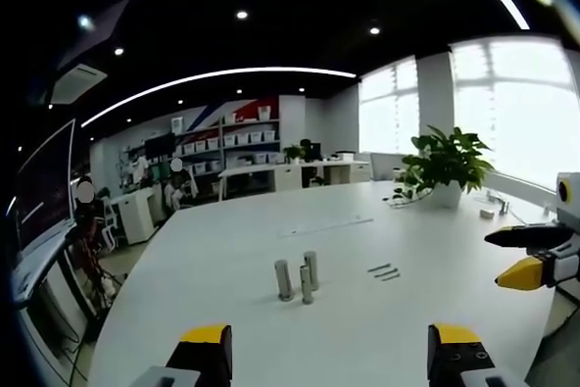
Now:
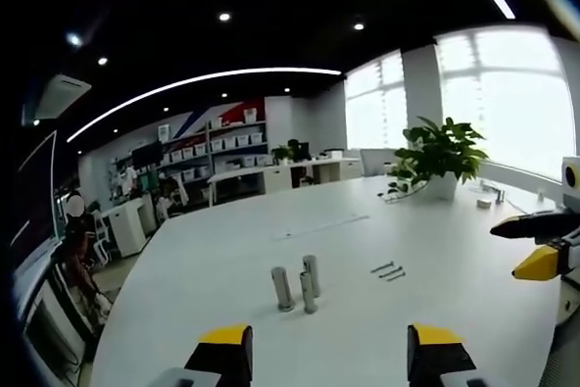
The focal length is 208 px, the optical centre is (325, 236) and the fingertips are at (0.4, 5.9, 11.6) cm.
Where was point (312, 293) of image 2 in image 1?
[310, 286]
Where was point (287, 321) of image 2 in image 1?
[286, 311]
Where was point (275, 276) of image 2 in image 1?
[278, 268]
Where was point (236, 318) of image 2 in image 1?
[235, 308]
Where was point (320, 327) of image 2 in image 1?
[317, 319]
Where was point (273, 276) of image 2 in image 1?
[276, 267]
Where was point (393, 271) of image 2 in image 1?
[388, 272]
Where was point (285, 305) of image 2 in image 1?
[285, 295]
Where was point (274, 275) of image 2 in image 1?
[277, 267]
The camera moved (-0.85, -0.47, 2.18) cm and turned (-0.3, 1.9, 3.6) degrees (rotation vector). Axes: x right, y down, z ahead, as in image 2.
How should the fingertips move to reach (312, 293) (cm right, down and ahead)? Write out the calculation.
Match in image 1: (310, 286)
Lens distortion: small
Without the rotation = (310, 286) rotated by (0.3, -1.9, -3.6) degrees = (306, 286)
Shift in y = 286 − 293 = -7 px, too small to triangulate
Depth by eye ≈ 27.2 cm
Right of the camera = (x − centre x) × depth / focal length = (312 − 325) × 27.2 / 208 = -1.7 cm
Down from the camera = (y − centre y) × depth / focal length = (293 − 236) × 27.2 / 208 = 7.5 cm
Offset = (right, down, depth) − fingertips = (-1.7, 7.5, 27.2) − (0.4, 5.9, 11.6) = (-2.1, 1.6, 15.6) cm
Between the fingers? no
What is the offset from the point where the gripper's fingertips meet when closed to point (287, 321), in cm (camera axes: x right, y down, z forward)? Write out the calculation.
Match in image 1: (286, 311)
Lens distortion: small
Without the rotation = (286, 311) rotated by (0.3, -1.9, -3.6) degrees = (284, 313)
Shift in y = 313 − 321 = -8 px, too small to triangulate
Depth by eye ≈ 26.2 cm
Right of the camera ≈ -5.1 cm
Down from the camera ≈ 11.6 cm
Offset = (right, down, depth) − fingertips = (-5.1, 11.6, 26.2) − (0.4, 5.9, 11.6) = (-5.5, 5.7, 14.6) cm
Between the fingers? no
